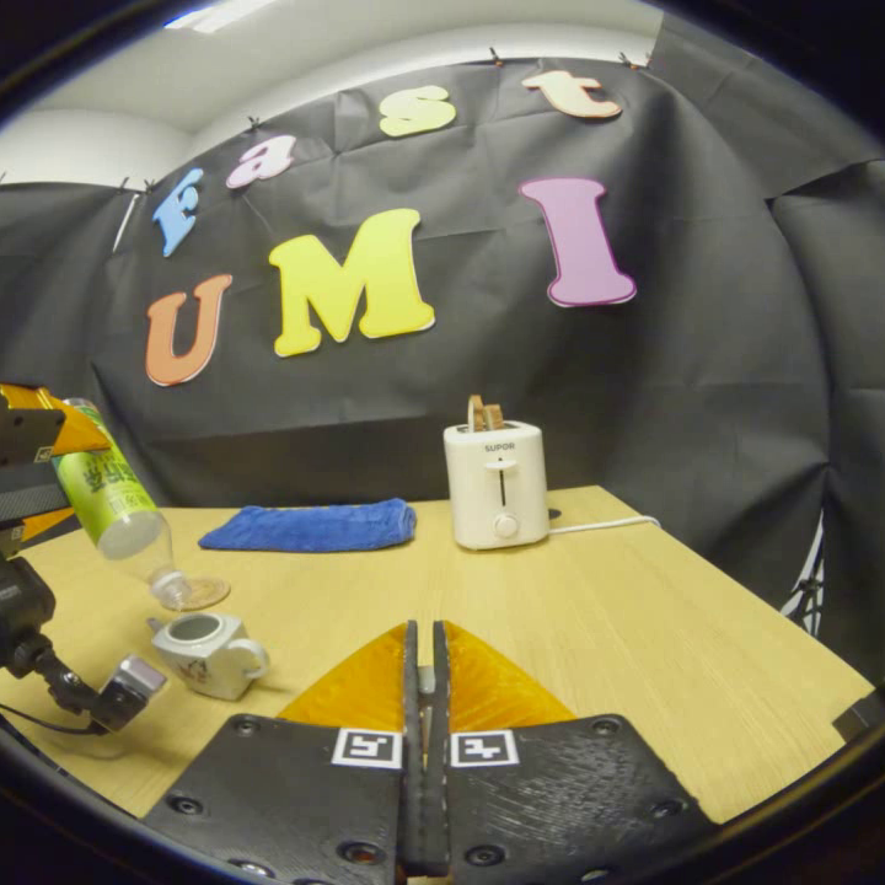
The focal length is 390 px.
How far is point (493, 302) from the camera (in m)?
0.638
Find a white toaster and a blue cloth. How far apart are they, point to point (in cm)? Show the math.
White toaster: pixel (491, 456), depth: about 46.1 cm
Blue cloth: pixel (310, 530), depth: about 58.0 cm
Gap in the image plane: about 29.2 cm
Depth gap = 58.0 - 46.1 = 11.9 cm
Distance = sqrt(gap in the image plane^2 + depth gap^2) = sqrt(29.2^2 + 11.9^2) = 31.5 cm
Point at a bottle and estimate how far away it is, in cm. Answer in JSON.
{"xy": [97, 505], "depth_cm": 19.2}
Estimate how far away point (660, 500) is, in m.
0.616
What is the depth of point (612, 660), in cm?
22.6
